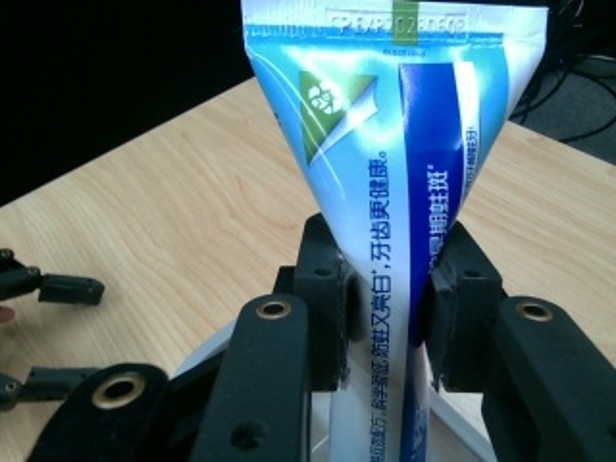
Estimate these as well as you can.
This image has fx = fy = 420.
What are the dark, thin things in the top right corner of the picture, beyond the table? Black cables
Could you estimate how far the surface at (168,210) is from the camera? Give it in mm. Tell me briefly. 393 millimetres or so.
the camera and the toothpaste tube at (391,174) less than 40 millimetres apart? no
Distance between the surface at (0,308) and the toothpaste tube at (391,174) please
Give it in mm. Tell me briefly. Straight line: 334 millimetres.
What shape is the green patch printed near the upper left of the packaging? It is roughly triangular.
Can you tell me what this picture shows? A black gripper is holding a blue and white toothpaste tube with Chinese writing on it above a light wood-grain table.
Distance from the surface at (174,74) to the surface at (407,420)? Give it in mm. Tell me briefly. Best guess: 757 millimetres.
